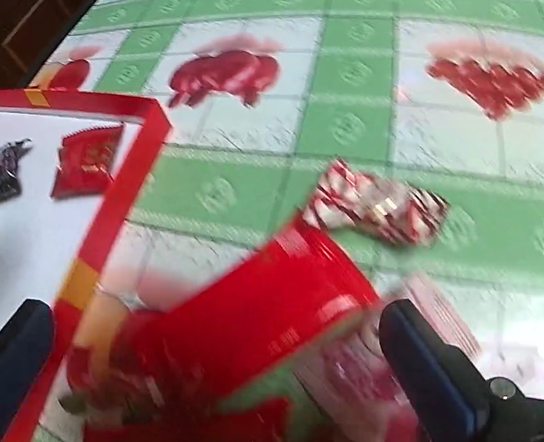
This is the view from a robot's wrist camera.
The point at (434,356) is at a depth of 8.6cm.
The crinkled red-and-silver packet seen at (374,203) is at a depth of 18.5cm.
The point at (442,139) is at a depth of 21.0cm.
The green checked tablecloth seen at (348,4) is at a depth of 28.4cm.
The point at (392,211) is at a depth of 17.7cm.
